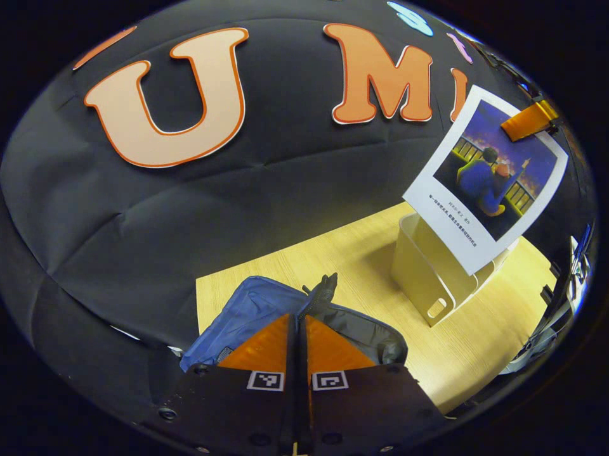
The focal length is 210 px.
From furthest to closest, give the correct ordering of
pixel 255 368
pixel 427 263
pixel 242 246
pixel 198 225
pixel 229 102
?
pixel 242 246 > pixel 198 225 > pixel 427 263 > pixel 229 102 > pixel 255 368

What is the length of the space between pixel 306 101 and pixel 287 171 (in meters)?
0.190

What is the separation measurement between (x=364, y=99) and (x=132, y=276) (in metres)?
0.793

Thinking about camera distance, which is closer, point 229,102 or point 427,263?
point 229,102

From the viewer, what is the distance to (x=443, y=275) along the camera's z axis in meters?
0.411

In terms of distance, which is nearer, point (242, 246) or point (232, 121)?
point (232, 121)

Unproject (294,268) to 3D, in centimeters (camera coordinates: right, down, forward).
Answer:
(-3.0, 13.5, 58.6)

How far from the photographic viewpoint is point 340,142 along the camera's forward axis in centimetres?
44.5

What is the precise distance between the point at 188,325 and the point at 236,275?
0.329 m

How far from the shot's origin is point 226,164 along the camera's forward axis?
0.384 meters

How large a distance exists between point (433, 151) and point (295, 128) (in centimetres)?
56.4

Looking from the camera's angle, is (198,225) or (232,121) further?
(198,225)

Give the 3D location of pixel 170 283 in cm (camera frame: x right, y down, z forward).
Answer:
(-41.1, 19.5, 50.5)

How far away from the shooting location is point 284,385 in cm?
5.6

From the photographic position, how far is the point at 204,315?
47.3 centimetres

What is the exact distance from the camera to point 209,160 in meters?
0.361

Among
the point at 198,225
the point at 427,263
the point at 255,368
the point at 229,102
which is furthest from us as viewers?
the point at 198,225

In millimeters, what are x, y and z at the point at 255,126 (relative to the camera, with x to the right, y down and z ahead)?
(-91, -225, 342)

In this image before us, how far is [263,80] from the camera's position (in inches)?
10.37

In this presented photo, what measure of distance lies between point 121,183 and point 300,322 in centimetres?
45.2

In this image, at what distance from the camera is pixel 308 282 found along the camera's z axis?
542mm

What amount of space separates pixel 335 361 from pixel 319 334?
1.18 inches

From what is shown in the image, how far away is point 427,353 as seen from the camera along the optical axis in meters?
0.318
